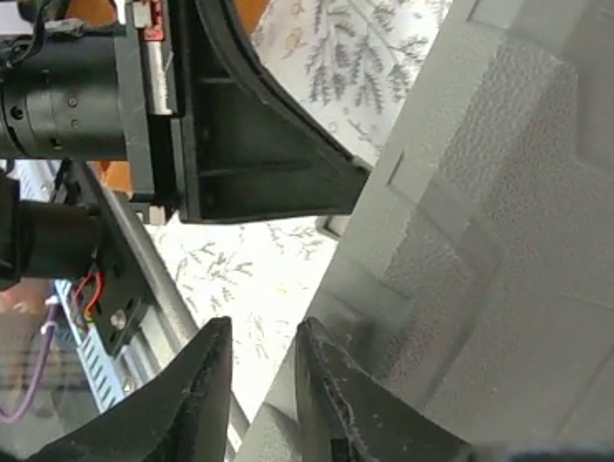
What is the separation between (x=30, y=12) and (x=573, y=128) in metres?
0.520

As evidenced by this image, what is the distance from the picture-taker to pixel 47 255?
491 mm

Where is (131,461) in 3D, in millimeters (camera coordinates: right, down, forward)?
(-18, 23, 65)

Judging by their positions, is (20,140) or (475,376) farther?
(20,140)

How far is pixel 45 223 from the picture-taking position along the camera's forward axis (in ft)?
1.604

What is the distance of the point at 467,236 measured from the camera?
141mm

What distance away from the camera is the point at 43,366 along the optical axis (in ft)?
1.883

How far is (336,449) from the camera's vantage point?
0.238 ft

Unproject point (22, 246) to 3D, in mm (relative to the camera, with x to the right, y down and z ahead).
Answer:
(-215, 12, 477)

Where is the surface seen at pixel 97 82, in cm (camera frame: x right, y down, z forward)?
(-8.6, -6.1, 26.1)

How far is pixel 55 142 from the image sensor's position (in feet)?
0.906

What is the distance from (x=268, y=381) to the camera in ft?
1.229

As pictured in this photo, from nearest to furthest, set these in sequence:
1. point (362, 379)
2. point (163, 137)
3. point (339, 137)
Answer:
point (362, 379)
point (163, 137)
point (339, 137)

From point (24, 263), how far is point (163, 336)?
0.125 metres

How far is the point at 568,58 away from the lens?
0.426ft

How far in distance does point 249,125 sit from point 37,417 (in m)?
0.442

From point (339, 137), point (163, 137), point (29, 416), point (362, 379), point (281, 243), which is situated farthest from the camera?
point (29, 416)

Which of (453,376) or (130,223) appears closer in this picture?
(453,376)

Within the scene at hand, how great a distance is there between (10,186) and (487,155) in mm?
417

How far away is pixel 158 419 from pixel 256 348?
305 mm

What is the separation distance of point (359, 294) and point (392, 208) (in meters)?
0.022

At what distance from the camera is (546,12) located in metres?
0.128

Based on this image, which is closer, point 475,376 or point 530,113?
point 530,113
